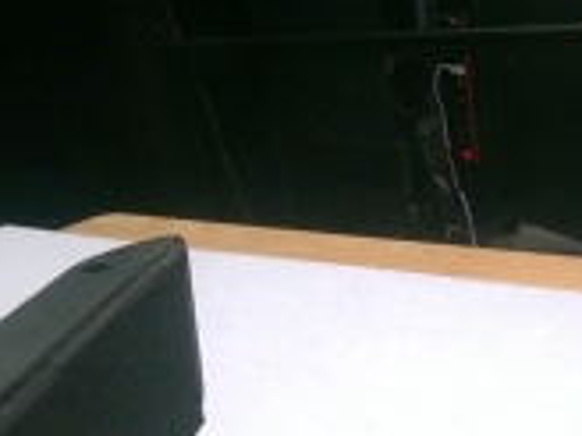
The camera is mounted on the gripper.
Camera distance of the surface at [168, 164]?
1.69 m.
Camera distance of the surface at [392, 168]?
1.80 m.
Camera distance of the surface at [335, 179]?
1.82 m.
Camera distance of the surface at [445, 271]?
0.54 m.
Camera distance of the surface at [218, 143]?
1.75 m.
